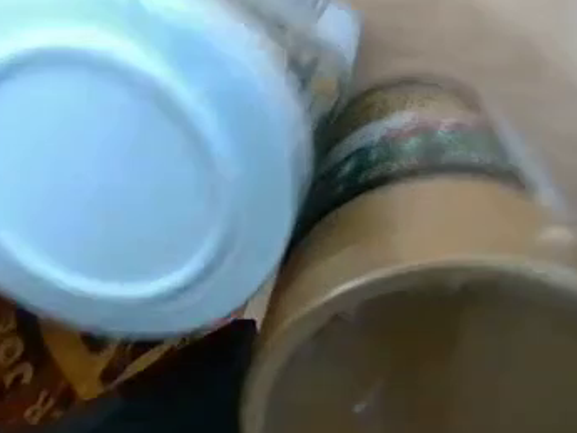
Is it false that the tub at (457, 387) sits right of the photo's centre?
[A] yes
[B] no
B
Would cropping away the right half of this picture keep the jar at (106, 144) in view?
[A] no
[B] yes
B
